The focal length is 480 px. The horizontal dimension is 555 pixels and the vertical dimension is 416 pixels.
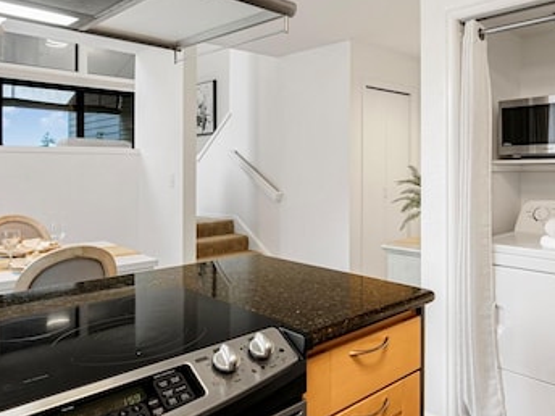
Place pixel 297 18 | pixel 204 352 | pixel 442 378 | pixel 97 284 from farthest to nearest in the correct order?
pixel 297 18, pixel 442 378, pixel 97 284, pixel 204 352

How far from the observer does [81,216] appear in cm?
498

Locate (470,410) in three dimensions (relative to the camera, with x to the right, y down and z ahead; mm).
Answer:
(924, 961, 2280)

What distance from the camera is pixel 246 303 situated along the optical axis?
53.5 inches

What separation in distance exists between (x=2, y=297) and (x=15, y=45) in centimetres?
568

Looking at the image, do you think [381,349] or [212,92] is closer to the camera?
[381,349]

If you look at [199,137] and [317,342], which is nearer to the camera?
[317,342]

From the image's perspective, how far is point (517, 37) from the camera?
107 inches

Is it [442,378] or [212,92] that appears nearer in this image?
[442,378]

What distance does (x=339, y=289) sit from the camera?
1.48 meters

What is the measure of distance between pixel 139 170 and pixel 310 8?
8.57ft

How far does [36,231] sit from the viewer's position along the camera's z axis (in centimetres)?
348

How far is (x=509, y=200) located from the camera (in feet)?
8.91

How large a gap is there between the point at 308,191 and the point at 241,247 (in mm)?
1083

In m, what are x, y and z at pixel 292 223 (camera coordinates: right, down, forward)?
(0.18, 0.15, 5.09)

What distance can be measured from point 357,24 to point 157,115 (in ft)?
7.13

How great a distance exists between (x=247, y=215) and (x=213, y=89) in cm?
186

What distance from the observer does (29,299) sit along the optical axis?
152 centimetres

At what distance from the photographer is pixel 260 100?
5.46 metres

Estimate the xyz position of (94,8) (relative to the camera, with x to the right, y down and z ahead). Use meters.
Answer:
(-0.49, -0.56, 1.40)

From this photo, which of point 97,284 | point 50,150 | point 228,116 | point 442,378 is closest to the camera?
point 97,284

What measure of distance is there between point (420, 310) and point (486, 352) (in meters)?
1.05

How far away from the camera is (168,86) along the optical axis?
4648 mm
